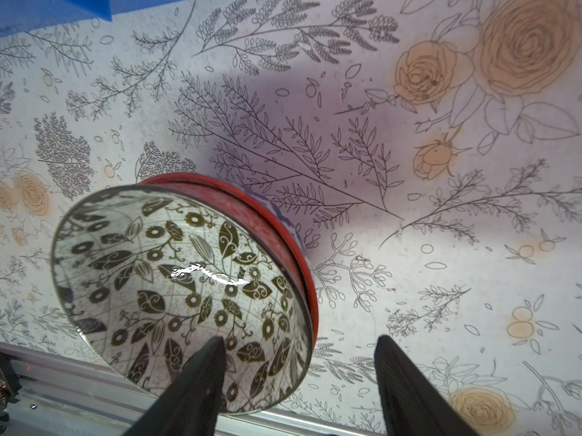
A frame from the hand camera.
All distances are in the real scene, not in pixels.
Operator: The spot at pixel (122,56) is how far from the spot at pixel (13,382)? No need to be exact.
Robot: 43 cm
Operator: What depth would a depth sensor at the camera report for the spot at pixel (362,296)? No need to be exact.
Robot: 16 cm
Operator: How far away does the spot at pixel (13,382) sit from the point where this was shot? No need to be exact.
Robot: 34 cm
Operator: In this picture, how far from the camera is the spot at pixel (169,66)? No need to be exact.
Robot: 15 cm
